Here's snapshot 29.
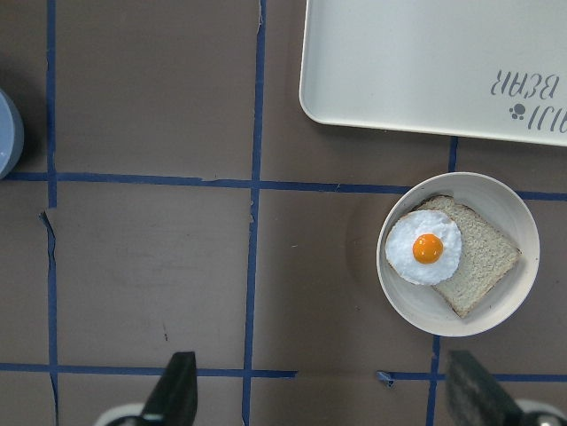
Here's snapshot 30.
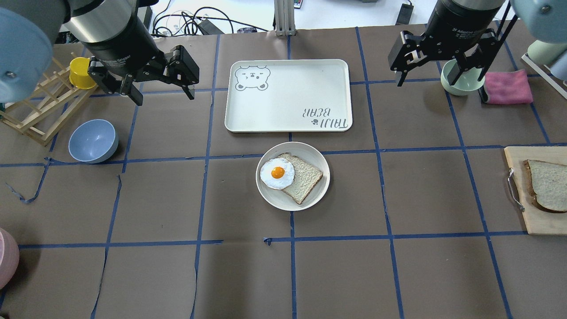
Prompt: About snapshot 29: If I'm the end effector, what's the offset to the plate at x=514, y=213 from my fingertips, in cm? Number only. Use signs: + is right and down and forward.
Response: (26.4, -2.2, 34.0)

